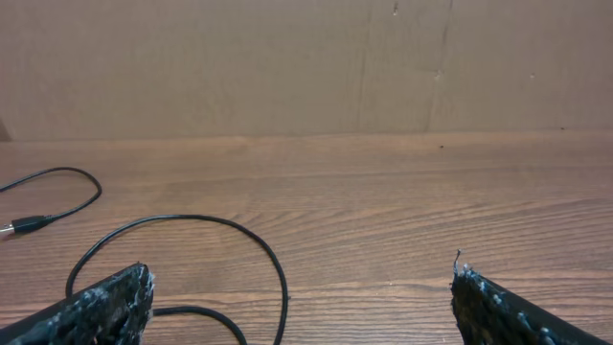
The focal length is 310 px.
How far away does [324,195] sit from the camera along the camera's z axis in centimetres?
43.6

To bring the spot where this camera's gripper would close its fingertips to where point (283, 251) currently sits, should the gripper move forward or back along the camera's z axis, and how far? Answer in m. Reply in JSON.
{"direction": "forward", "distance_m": 0.246}

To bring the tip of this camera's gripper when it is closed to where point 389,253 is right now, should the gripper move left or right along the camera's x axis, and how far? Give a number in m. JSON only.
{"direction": "right", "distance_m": 0.090}

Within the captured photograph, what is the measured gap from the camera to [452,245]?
35.1 cm

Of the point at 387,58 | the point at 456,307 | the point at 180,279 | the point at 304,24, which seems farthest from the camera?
the point at 387,58

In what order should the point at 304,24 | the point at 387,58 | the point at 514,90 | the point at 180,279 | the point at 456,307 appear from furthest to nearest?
1. the point at 514,90
2. the point at 387,58
3. the point at 304,24
4. the point at 180,279
5. the point at 456,307

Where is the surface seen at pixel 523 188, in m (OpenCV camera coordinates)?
(0.321, 0.022, 0.458)

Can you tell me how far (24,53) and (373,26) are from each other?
1.958 ft

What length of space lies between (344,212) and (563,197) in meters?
0.318

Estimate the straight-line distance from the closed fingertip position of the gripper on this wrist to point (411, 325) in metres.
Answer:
0.216

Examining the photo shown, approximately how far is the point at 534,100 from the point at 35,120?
97.8cm

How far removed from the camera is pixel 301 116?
2.008ft

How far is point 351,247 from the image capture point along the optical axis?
347 mm

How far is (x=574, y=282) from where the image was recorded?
12.08 inches

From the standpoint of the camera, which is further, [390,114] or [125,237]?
[390,114]

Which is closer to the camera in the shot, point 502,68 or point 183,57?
point 183,57

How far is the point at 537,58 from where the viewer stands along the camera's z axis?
1.951 feet

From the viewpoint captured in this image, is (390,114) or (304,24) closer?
(304,24)

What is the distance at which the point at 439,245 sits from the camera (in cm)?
35.1

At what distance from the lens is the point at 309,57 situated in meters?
0.562

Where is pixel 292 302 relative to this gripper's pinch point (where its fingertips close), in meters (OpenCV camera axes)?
(-0.013, 0.085, 0.190)

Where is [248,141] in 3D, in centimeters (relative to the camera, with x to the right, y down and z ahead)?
(-11.3, -6.1, 59.3)

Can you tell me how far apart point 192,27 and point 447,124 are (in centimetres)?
52.2

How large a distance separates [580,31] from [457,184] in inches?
16.43

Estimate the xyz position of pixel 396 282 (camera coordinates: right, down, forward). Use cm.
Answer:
(8.7, 10.7, 30.6)

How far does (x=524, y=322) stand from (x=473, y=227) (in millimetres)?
352

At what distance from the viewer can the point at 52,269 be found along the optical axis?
315 mm
